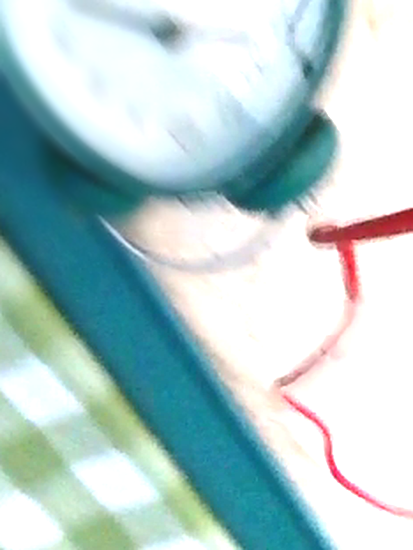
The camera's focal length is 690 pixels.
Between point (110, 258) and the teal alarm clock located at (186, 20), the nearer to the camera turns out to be the teal alarm clock located at (186, 20).
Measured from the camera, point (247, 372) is 10.1 inches away.
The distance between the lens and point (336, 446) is 10.6 inches.
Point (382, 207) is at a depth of 8.8 inches.
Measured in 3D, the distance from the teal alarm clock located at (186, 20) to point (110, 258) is 3.7 inches.
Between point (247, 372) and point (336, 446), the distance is 1.8 inches.
